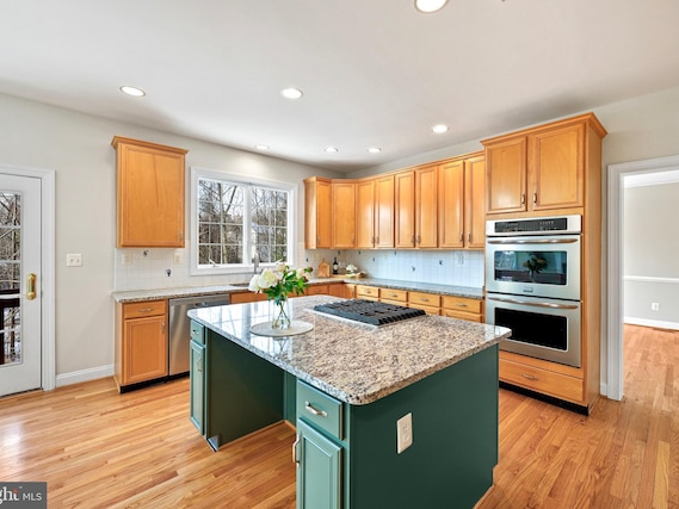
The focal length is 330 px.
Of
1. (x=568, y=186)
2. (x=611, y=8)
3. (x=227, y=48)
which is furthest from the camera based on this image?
(x=568, y=186)

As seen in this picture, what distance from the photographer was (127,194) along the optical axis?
3194 millimetres

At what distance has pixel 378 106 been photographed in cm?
295

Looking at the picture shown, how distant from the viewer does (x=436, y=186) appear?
3878 millimetres

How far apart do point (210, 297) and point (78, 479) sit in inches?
69.7

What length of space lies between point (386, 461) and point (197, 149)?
384 centimetres

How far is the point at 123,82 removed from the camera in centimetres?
257

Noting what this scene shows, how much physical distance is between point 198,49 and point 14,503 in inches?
110

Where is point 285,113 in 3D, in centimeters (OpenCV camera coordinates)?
(-51, -134, 311)

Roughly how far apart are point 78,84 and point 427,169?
11.3 ft

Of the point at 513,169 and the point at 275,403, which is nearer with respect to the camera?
the point at 275,403

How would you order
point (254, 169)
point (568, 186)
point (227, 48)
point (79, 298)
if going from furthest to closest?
point (254, 169) → point (79, 298) → point (568, 186) → point (227, 48)

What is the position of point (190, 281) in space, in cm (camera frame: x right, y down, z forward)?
(-175, 32, 387)

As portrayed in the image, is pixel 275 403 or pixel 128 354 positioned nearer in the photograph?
pixel 275 403

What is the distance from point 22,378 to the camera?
2952 millimetres

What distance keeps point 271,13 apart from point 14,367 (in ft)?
11.7

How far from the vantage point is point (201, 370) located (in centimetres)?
216

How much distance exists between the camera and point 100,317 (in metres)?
3.31

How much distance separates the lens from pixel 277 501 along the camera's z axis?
1.72m

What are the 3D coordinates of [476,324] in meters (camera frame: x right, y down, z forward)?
(0.80, 0.41, 1.88)

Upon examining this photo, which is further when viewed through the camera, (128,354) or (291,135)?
(291,135)

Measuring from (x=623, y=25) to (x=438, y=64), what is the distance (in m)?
1.03

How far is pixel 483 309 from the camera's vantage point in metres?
3.18
